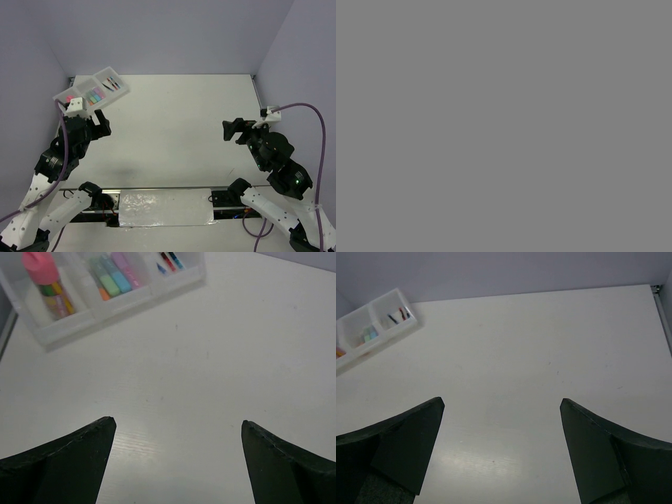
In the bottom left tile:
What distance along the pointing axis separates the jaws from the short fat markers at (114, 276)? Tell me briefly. 415 millimetres ahead.
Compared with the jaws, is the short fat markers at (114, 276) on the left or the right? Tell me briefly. From what I can see, left.
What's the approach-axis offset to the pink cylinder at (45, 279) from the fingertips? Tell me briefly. Approx. 276 millimetres.
